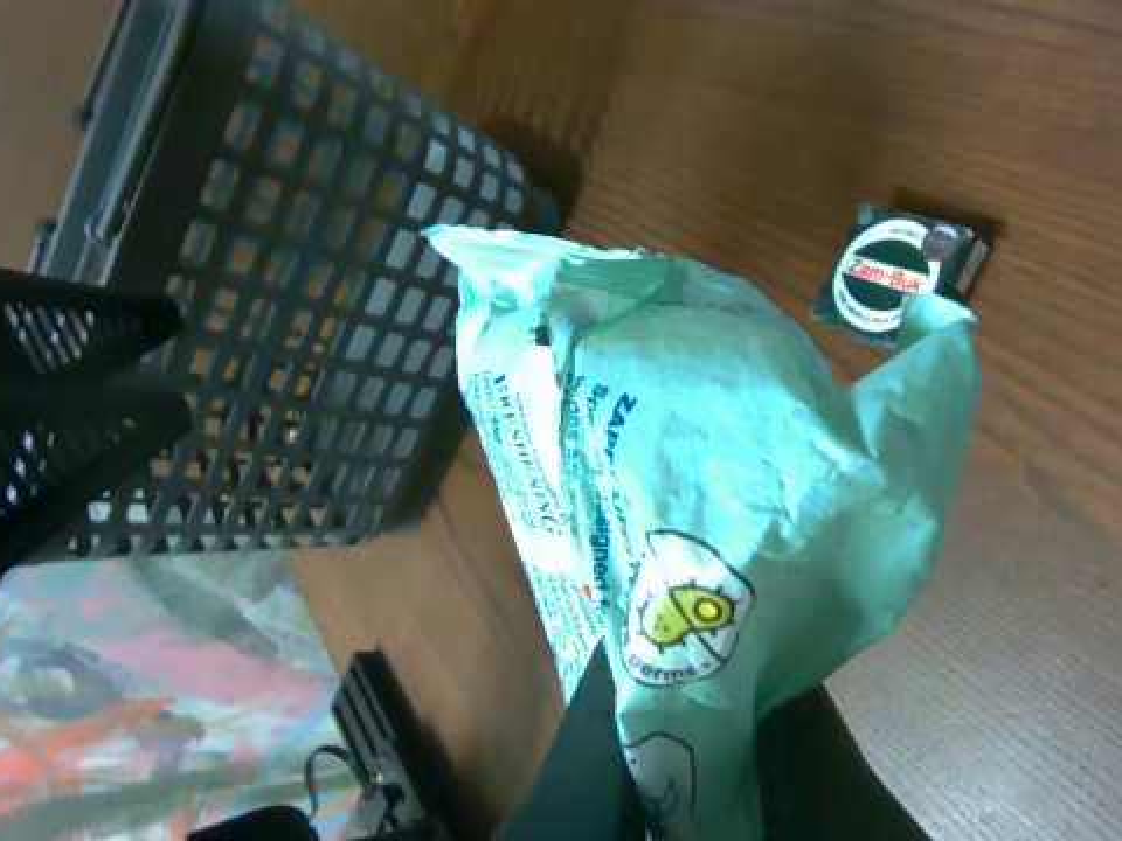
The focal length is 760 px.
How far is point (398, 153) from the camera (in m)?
0.477
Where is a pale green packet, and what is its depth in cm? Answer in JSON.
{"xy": [732, 489], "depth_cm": 6.8}
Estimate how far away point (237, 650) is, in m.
0.998
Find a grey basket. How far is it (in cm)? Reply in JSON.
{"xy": [269, 174], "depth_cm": 43.2}
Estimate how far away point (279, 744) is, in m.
1.084
